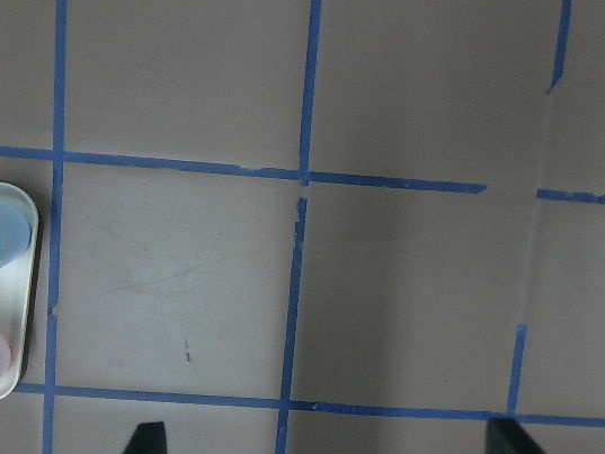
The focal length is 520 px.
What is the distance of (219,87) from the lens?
50.5 centimetres

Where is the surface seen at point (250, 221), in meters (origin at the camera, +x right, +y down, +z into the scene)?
(-0.052, -0.006, 0.519)

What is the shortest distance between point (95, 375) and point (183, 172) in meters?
0.226

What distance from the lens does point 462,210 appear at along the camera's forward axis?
0.533 metres

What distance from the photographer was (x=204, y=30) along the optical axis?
1.637ft

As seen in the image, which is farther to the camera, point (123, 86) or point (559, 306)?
point (559, 306)

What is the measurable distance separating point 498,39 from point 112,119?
38.4 cm

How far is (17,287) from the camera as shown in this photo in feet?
1.658

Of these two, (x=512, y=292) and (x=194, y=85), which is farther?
(x=512, y=292)

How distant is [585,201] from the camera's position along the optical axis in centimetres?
54.1

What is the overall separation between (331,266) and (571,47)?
31.9 cm

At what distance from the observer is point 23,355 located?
514 millimetres

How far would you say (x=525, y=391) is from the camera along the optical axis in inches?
21.91

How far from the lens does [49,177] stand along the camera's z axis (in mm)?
501

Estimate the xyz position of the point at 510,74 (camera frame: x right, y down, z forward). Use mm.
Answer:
(205, -149, 523)

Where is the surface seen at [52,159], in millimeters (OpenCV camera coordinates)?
(-243, -66, 500)

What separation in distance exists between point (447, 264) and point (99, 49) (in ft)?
1.318

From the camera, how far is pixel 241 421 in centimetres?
53.8

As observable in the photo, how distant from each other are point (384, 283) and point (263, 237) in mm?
133

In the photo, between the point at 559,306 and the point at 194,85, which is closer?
the point at 194,85

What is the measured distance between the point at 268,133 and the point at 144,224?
15.2 centimetres
